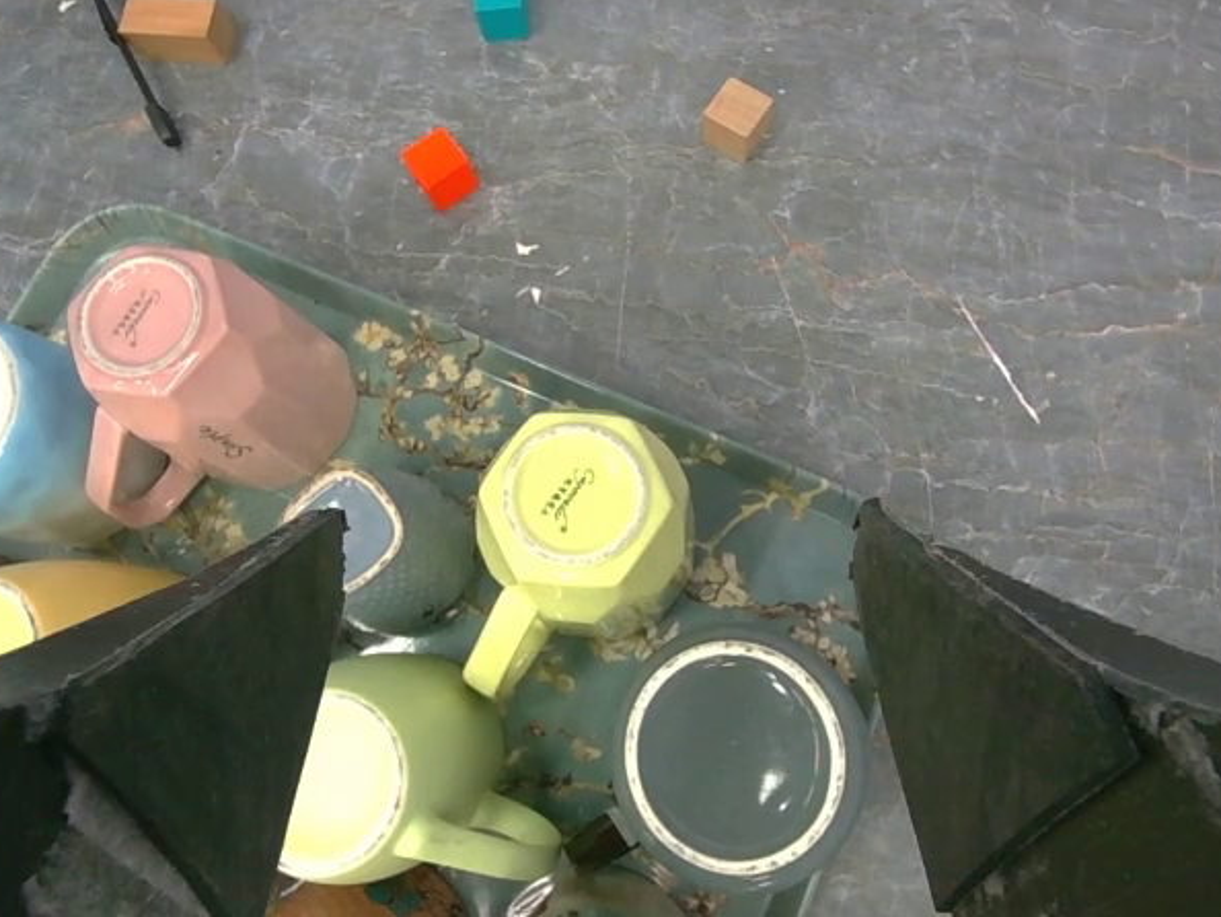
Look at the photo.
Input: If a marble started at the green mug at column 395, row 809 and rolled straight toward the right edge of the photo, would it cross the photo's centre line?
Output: yes
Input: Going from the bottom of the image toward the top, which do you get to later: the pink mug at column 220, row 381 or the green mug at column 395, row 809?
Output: the pink mug
